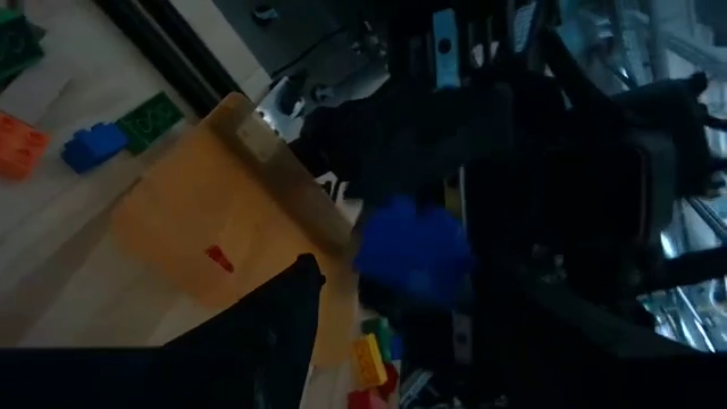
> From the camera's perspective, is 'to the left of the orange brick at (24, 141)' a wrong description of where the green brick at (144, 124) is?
yes
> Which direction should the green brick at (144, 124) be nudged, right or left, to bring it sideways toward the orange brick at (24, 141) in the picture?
left
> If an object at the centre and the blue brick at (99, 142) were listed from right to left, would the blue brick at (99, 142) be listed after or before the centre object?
after
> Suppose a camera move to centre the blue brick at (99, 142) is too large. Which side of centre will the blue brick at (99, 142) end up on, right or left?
right
